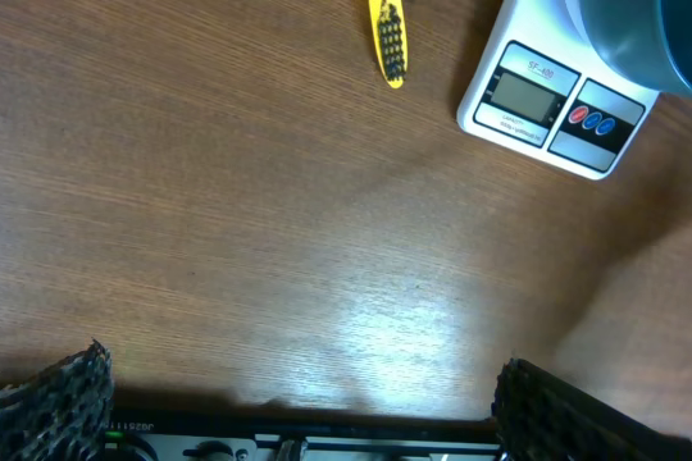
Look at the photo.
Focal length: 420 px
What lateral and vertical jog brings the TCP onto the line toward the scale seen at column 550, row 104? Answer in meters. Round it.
Right by 0.17 m, up by 0.02 m
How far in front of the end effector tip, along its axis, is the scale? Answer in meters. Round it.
0.23 m
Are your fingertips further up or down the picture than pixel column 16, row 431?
Up
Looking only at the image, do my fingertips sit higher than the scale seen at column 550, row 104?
No
